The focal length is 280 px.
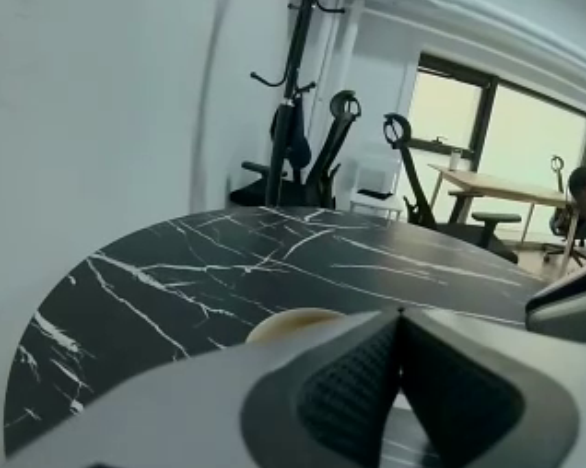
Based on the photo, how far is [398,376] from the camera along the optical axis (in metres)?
0.10

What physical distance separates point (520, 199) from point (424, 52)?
157.6cm

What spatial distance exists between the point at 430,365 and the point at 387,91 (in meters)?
2.38

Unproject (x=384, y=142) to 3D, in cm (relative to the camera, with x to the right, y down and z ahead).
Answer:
(74.0, -76.1, 215.2)

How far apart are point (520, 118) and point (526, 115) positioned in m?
0.09

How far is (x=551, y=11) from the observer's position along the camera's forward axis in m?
1.24

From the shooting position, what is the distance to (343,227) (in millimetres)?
636

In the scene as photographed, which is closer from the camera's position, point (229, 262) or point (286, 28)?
point (229, 262)

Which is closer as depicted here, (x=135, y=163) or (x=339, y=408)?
(x=339, y=408)

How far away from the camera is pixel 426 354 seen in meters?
0.09

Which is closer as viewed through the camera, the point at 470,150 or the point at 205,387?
the point at 205,387

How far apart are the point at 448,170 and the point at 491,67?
1.17m

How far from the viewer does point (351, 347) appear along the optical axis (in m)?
0.08

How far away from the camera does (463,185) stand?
1657 millimetres

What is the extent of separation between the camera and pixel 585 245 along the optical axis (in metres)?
1.85

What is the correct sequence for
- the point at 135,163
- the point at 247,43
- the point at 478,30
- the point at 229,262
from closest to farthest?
1. the point at 229,262
2. the point at 135,163
3. the point at 247,43
4. the point at 478,30

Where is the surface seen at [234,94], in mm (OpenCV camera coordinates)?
(-323, -672, 1325)

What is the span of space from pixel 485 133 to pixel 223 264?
2806 millimetres

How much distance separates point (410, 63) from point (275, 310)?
7.724 feet

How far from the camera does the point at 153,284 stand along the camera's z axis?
14.52 inches

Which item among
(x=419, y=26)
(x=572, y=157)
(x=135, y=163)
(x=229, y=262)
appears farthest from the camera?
(x=572, y=157)

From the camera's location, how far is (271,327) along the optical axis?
0.26 metres

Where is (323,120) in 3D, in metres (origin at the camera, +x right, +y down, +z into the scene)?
(0.200, -0.862, 2.022)
